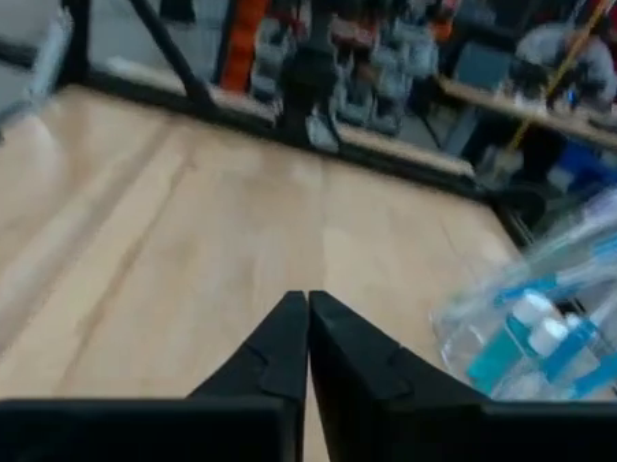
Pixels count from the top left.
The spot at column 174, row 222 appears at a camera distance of 46.4 cm.
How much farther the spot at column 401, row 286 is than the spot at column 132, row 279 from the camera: 12.9 cm.
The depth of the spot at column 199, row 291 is 39.2 cm.
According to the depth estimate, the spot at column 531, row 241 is 68.1 cm from the camera.
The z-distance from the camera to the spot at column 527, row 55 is 244.0 cm.
